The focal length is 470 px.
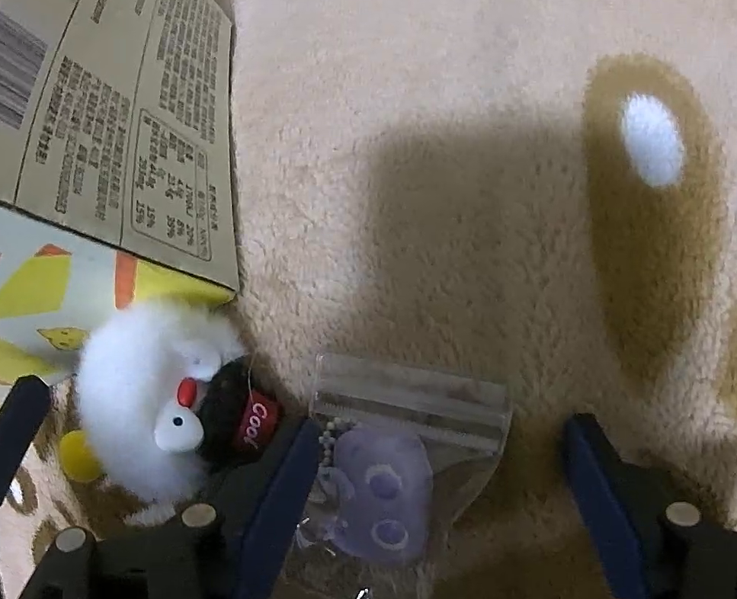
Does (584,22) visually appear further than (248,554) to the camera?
Yes

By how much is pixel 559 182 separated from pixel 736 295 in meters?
0.058

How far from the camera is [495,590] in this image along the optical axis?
110 mm

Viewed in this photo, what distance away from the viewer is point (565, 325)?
11.3 cm

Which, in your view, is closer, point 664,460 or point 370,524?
point 664,460

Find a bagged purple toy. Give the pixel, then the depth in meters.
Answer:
(384, 495), 0.124 meters

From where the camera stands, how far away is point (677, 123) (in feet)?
0.348

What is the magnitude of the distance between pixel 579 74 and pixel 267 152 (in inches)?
4.36

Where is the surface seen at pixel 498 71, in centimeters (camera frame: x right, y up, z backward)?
(3.9, 7.3, -13.2)

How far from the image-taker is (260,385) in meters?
0.149

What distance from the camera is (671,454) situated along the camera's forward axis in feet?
0.316

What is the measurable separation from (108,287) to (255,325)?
2.02 inches

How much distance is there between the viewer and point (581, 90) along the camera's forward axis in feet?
0.392

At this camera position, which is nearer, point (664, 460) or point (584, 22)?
point (664, 460)

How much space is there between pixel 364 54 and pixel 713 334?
0.146 meters

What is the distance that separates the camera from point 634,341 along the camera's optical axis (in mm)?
105

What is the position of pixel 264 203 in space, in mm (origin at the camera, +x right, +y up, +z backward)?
(-37, 33, -160)

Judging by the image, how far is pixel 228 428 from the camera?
125 mm
